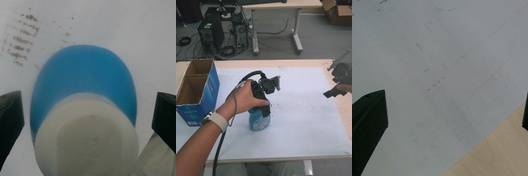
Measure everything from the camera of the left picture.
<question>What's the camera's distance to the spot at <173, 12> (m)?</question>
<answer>0.23 m.</answer>
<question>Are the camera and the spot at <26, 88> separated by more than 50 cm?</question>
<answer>No.</answer>
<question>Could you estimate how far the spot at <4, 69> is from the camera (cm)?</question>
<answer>22 cm.</answer>
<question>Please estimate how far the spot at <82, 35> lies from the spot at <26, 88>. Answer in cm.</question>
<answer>11 cm.</answer>
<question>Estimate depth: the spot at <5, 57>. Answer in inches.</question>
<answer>9 in.</answer>
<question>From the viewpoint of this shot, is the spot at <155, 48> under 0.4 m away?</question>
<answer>Yes.</answer>
